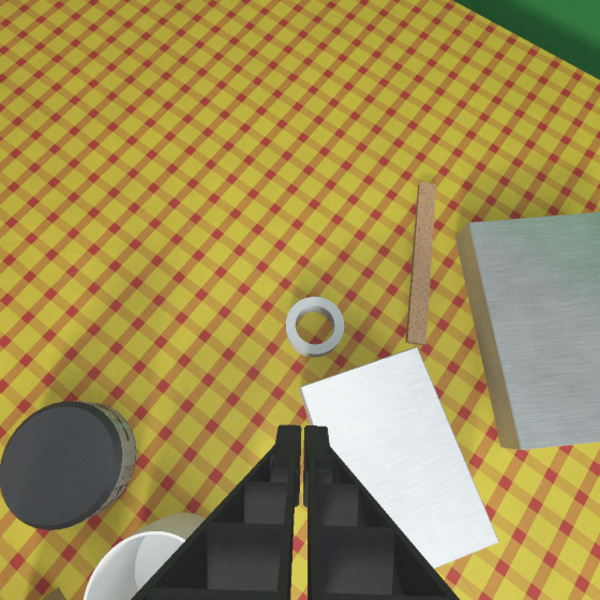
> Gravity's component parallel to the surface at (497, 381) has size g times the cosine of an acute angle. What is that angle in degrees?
0 deg.
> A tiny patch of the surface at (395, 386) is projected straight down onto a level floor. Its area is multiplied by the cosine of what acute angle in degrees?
0 deg.
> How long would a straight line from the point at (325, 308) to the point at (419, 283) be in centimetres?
8.9 cm.
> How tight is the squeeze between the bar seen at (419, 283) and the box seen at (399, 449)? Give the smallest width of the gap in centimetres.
1.5 cm.
